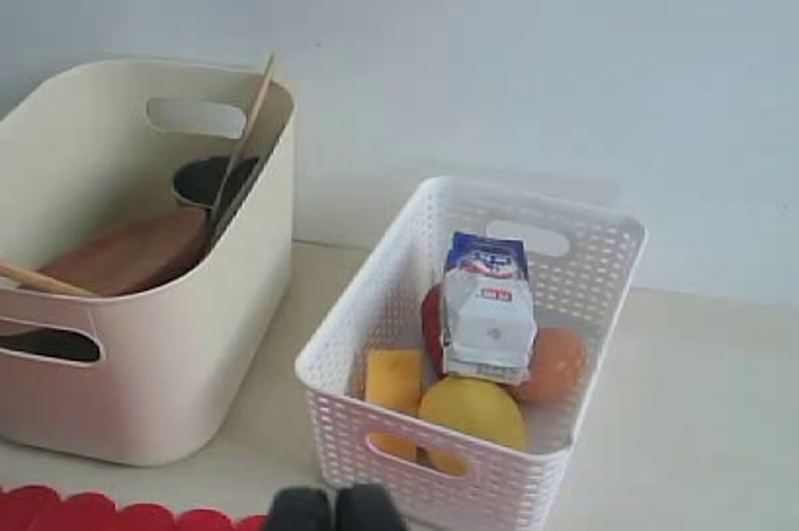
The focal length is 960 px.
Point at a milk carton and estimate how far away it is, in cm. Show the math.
Location: (489, 303)
Opposite edges: (444, 308), (532, 308)
Apparent size = 532 - 444 = 88 px
Physical size ≈ 4.8 cm
Depth = focal length * physical size / apparent size = 960 * 4.8 / 88 = 52.4 cm
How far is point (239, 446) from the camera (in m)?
0.585
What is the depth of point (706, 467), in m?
0.562
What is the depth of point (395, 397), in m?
0.565
